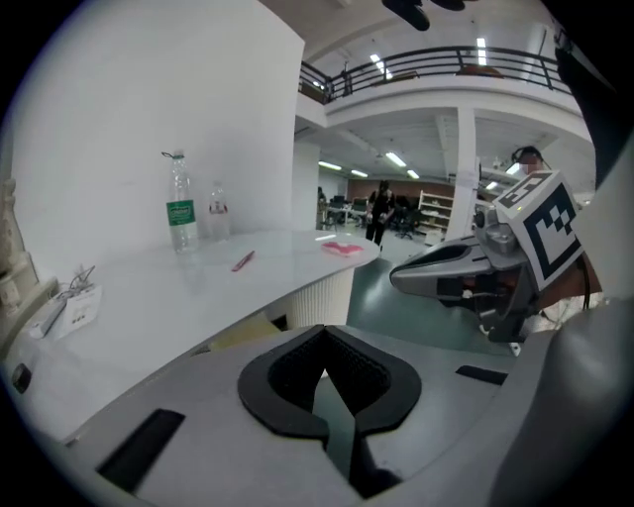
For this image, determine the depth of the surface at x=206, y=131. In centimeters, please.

38.9 cm from the camera.

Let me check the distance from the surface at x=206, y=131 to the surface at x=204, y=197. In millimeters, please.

265 mm

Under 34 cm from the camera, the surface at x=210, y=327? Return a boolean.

true

